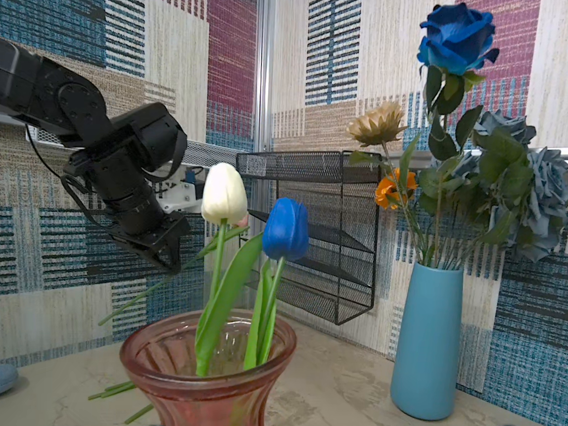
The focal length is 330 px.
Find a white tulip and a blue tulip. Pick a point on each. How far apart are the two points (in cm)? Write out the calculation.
White tulip: pixel (223, 193), depth ≈ 24.6 cm
Blue tulip: pixel (286, 228), depth ≈ 24.4 cm
Gap across the image ≈ 5.2 cm
Depth gap = 24.6 - 24.4 = 0.2 cm
Straight-line distance = √(gap across the image² + depth gap²) = √(5.2² + 0.2²) = 5.2 cm
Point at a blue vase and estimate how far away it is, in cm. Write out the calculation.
Pixel: (428, 344)
Opposite edges: (418, 418), (441, 270)
Size in pixels = √((441 - 418)² + (418 - 270)²) = 150 px
True size ≈ 21.1 cm
Depth = focal length · true size / size in pixels = 330 · 21.1 / 150 = 46.4 cm
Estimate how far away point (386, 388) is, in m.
0.584
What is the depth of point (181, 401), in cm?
16.6
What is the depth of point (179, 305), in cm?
83.5
